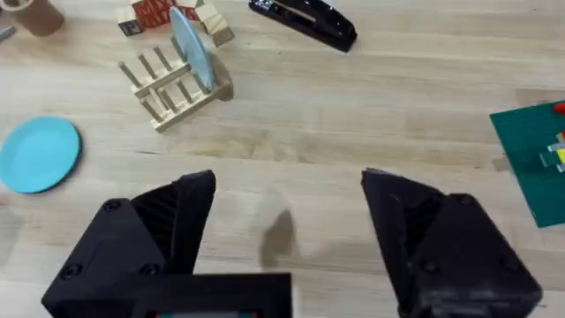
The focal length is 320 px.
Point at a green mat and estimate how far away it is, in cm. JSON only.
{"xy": [530, 159], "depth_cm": 43.4}
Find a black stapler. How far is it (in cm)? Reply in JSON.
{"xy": [304, 20], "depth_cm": 50.5}
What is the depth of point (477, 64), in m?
0.488
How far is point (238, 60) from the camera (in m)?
0.505
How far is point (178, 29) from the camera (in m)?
0.424
